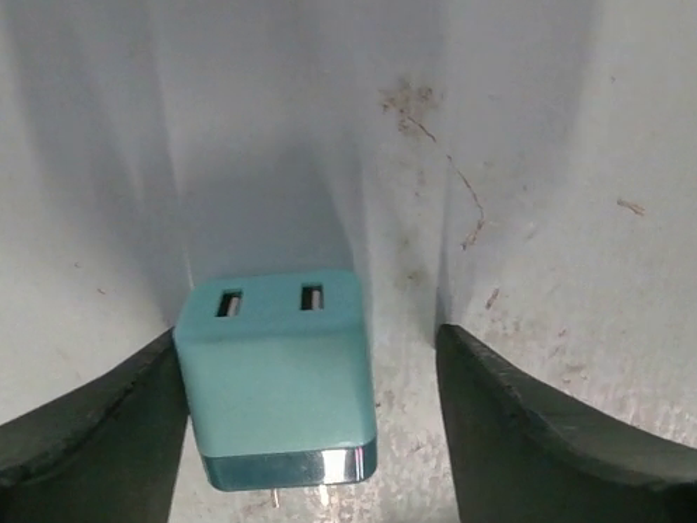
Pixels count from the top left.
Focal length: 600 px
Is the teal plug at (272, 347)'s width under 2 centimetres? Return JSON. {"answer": false}
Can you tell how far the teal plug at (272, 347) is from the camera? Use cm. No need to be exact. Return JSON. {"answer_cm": 12}
